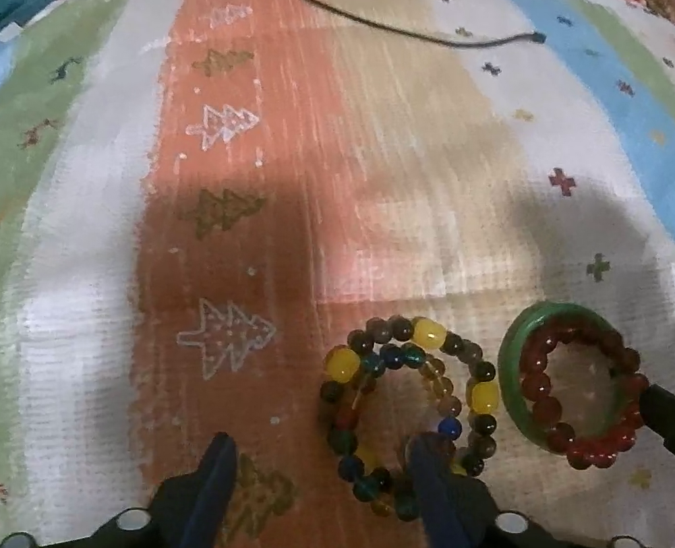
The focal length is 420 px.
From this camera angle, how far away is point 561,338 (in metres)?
0.175

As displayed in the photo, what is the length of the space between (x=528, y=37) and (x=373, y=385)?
335 mm

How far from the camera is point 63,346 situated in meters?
0.158

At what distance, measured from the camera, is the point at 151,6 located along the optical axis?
30.0 cm

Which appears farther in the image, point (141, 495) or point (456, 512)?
point (141, 495)

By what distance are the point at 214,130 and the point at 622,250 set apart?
24.3 cm

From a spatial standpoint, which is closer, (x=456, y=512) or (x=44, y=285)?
(x=456, y=512)

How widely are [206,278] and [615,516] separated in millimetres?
224

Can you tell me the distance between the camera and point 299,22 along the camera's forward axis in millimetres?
279

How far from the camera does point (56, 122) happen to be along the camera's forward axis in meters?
0.231

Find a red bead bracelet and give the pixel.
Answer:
(585, 396)

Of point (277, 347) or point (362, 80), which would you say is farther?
point (362, 80)

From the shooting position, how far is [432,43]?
277 mm

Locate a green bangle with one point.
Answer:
(524,362)

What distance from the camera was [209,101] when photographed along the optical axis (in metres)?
0.234

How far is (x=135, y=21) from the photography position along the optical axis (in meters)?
0.288

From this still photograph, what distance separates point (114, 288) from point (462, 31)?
0.315 metres

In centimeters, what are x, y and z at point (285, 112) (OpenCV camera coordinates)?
(-2.9, -9.6, 23.1)

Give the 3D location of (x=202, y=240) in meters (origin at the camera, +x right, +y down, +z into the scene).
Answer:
(-0.063, -0.017, 0.187)
